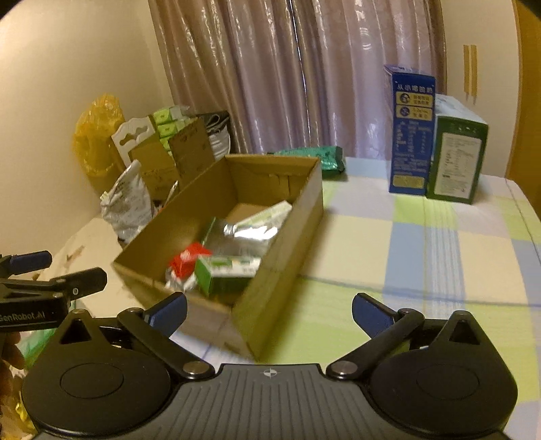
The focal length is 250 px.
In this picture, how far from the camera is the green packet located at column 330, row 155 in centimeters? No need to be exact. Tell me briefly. Close to 59 cm.
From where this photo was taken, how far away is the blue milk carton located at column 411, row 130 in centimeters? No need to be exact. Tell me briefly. About 41 cm.
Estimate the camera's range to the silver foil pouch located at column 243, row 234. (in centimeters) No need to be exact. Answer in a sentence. The silver foil pouch located at column 243, row 234 sits about 39 cm away.
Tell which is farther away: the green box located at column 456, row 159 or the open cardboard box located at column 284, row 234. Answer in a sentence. The green box is farther.
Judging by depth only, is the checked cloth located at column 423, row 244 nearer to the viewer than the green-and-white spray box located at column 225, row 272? no
